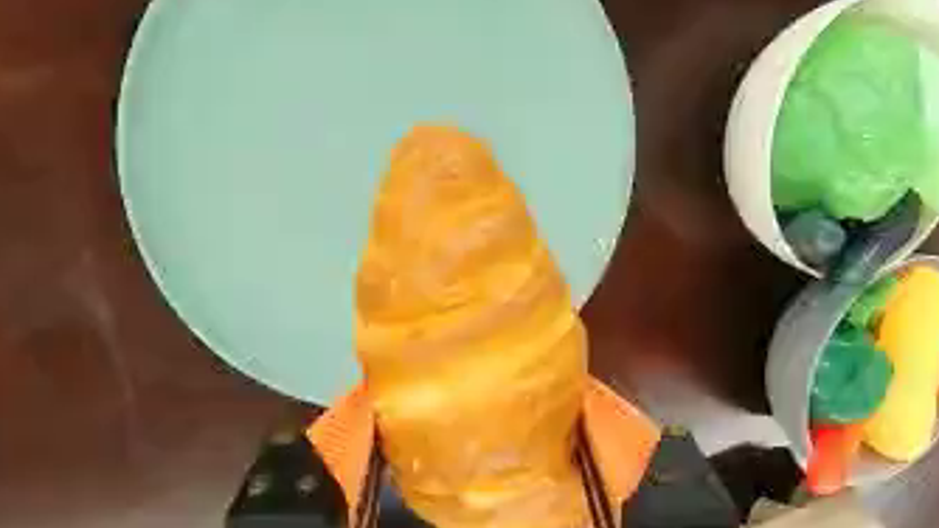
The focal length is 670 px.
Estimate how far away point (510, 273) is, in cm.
16.9
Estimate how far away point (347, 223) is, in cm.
33.7
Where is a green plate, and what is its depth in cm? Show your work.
Position in the image: (361, 4)
Edge pixels: (128, 212), (609, 22)
Span in the image = sqrt((609 - 128)**2 + (212 - 22)**2) = 517 px
True span ~ 24.5 cm
Distance from the camera = focal length * true span / span in the image = 670 * 24.5 / 517 = 31.8 cm
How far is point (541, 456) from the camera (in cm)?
17.3
